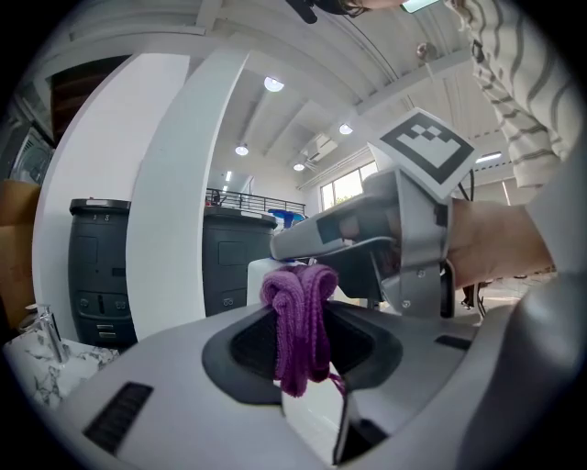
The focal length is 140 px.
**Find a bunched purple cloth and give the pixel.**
[299, 320]

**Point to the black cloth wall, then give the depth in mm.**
not in this picture

